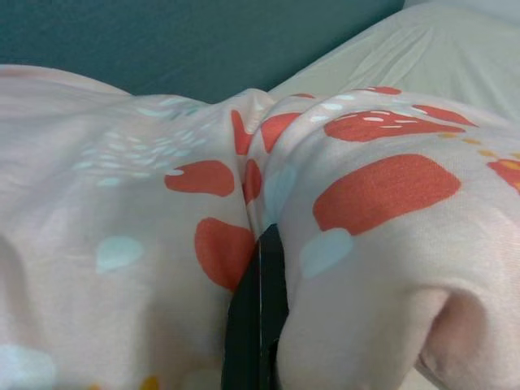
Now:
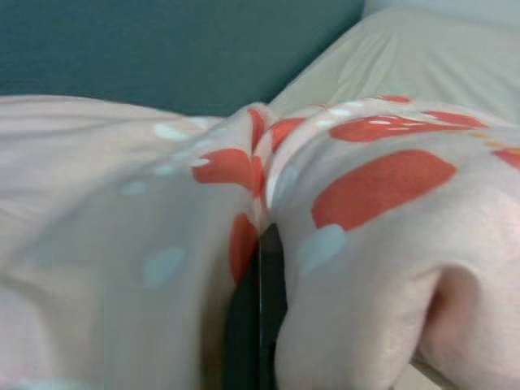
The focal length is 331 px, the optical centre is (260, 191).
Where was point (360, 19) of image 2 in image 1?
[392, 9]
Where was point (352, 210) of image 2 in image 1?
moved
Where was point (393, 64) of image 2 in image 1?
[421, 62]
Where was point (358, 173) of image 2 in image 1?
moved
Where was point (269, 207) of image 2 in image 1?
moved
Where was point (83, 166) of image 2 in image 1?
out of view
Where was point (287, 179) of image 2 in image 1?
moved
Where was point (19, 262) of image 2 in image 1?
out of view
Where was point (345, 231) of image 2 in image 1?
moved
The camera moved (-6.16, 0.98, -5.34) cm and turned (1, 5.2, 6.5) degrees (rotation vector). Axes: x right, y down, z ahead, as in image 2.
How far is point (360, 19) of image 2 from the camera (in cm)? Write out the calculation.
Same point in image 1: (392, 9)
Lens distortion: small
With the camera's turn undone = (392, 9) rotated by (-1, -5.2, -6.5) degrees = (337, 10)
Shift in x = 337 - 360 = -23 px
Pixels from centre = 337 - 260 = 77 px
Depth = (focal length * move right - pixels from centre * move ahead) / shift = (331 * (-6.16) - 77 * (-5.34)) / (-23) = (-2038.96 - (-411.18)) / (-23) = -1627.78 / (-23) = 70.8 cm
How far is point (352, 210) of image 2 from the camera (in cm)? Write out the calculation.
Same point in image 1: it moved, so can't triangulate
Depth by eye: about 6.8 cm
